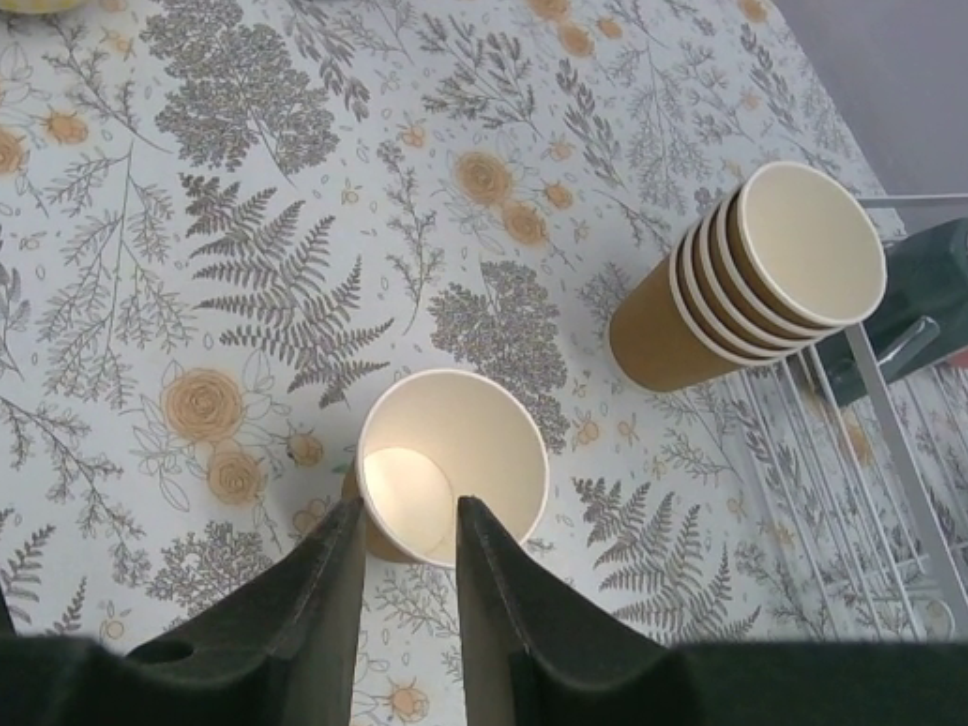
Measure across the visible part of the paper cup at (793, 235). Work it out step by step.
Real size ≈ 8.6 cm
Edges: (744, 186), (870, 312)
Size in the image = √((870 − 744)² + (312 − 186)²) = 178 px
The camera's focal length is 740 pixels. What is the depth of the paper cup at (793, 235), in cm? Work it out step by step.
Depth = focal length × real size ÷ size in the image = 740 × 8.6 ÷ 178 = 35.8 cm
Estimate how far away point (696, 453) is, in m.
0.473
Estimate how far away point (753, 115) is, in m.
0.590
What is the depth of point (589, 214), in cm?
50.3
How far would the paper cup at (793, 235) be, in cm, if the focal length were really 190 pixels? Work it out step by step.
Depth = focal length × real size ÷ size in the image = 190 × 8.6 ÷ 178 = 9.2 cm
